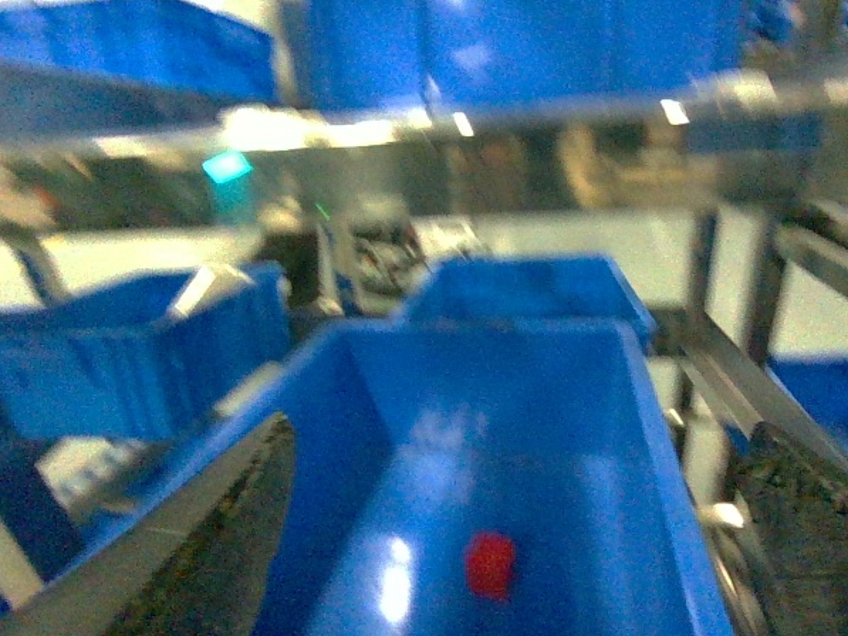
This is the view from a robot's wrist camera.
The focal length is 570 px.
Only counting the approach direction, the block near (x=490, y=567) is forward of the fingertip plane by 23.5 cm.
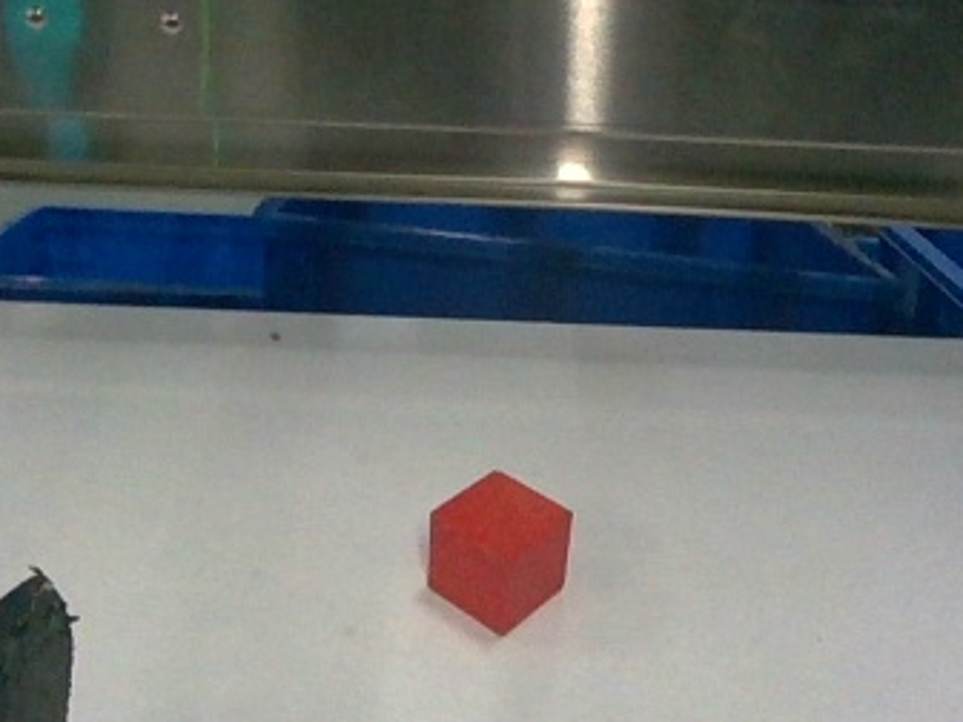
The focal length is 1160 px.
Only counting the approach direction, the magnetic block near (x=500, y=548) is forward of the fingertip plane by 22.3 cm.
